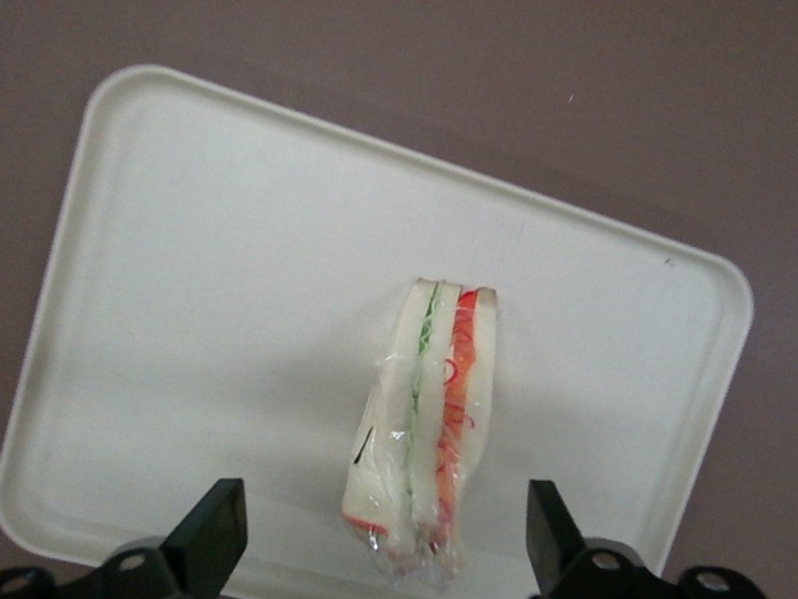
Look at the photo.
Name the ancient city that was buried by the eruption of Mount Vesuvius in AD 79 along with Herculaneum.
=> Pompeii
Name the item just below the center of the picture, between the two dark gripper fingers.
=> It is a sandwich in clear plastic wrap.
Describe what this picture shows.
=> A plastic-wrapped sandwich lies on a large off-white tray on a brown surface, with two black gripper fingers at the bottom edge.
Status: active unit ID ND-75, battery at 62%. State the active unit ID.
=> ND-75
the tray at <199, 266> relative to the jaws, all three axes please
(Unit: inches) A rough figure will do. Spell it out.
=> left four inches, up three inches and forward five inches
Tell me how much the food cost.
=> Can't tell the price from a photo.
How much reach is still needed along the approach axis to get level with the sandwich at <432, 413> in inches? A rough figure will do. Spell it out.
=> three inches
